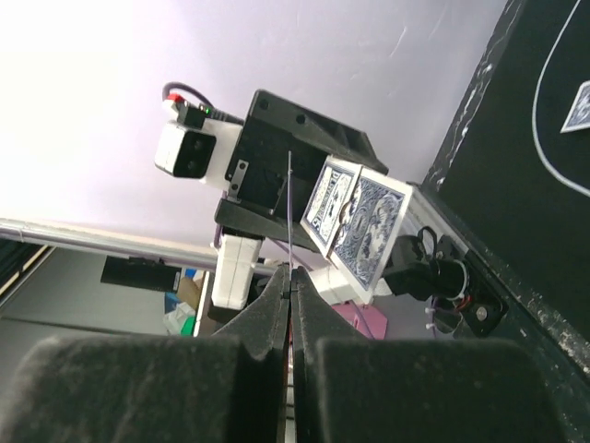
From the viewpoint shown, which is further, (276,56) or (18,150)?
(18,150)

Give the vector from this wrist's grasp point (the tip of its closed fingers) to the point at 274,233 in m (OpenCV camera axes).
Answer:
(-0.016, -0.012, 0.153)

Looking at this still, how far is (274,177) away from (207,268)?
0.596m

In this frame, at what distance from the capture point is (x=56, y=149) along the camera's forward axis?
75.0cm

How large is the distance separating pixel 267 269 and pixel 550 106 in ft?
2.019

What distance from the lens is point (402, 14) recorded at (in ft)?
2.172

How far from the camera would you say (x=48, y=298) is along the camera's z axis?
3.181m

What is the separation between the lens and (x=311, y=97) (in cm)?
73.0

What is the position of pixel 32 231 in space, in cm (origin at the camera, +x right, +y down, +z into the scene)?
(-59.2, 1.3, 80.5)

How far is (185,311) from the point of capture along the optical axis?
302.1cm

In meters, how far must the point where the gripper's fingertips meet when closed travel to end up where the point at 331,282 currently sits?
0.434

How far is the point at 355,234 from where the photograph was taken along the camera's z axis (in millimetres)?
213

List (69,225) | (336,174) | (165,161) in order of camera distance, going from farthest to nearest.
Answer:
(69,225)
(165,161)
(336,174)

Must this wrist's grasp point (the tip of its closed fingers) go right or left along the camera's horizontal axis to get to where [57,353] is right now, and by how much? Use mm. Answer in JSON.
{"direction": "left", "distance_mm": 20}

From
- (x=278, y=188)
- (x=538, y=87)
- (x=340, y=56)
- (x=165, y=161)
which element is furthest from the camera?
(x=340, y=56)

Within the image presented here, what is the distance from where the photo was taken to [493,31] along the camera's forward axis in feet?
2.088

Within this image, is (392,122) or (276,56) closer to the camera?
(276,56)

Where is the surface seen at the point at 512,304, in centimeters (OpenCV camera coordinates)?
(29.4, 10.7, 48.5)

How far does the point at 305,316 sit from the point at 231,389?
0.059m

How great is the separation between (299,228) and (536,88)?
1.457 ft

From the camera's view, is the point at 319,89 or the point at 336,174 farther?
the point at 319,89

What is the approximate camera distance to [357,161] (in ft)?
0.847

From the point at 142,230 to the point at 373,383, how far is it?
2.990ft

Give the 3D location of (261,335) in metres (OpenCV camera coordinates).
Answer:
(-0.007, 0.024, 0.077)

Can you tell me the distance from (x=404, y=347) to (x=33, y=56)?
85.9cm

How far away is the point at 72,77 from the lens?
2.232 ft

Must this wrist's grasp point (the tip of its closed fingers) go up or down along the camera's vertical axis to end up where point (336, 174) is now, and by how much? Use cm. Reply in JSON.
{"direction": "up", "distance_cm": 5.7}
